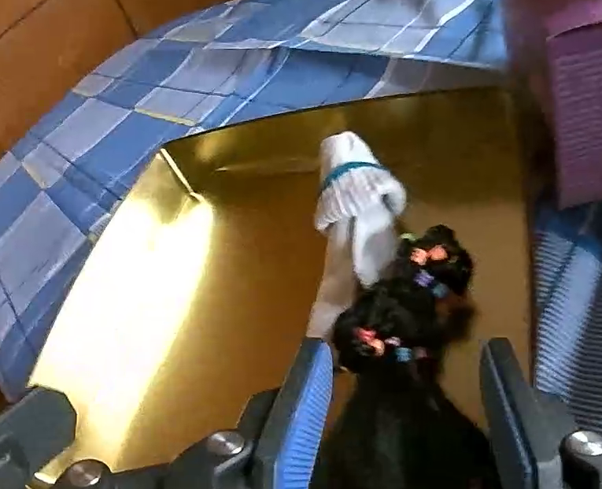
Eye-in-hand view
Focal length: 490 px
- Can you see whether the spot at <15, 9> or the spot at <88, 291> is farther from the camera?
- The spot at <15, 9>
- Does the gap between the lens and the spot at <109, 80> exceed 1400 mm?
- No
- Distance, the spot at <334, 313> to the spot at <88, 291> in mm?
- ~180 mm
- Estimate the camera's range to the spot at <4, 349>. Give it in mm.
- ~387 mm
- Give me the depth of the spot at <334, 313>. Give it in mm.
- ~244 mm
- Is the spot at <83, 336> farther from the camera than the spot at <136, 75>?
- No
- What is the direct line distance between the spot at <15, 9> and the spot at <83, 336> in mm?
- ~790 mm
